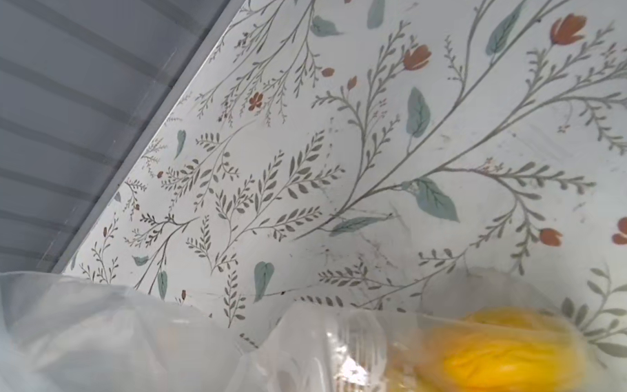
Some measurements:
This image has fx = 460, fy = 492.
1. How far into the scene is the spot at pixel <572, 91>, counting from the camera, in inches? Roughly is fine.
About 12in
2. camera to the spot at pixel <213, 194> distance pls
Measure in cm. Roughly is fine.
About 42cm
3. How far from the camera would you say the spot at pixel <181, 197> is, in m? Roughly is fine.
About 0.44m
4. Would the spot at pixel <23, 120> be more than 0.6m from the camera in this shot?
No
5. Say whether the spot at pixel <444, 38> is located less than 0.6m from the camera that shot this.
Yes
